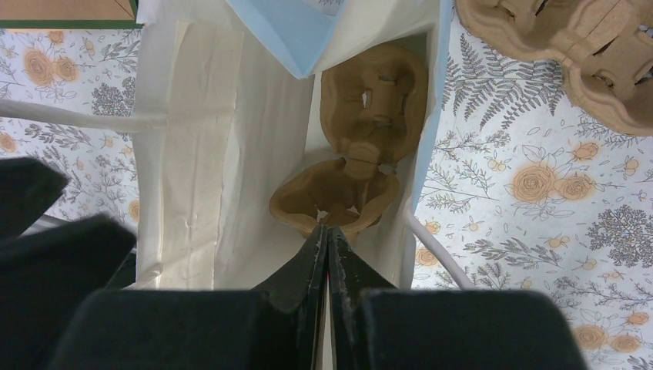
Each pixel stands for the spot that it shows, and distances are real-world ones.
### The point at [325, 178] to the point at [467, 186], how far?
About 163 mm.

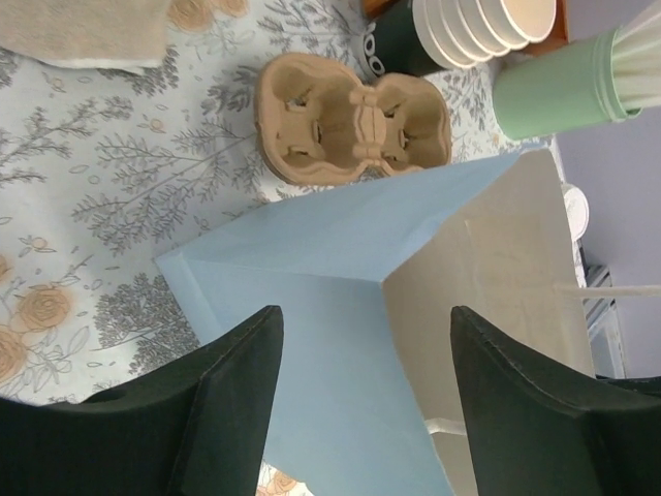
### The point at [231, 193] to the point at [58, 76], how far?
About 141 mm.

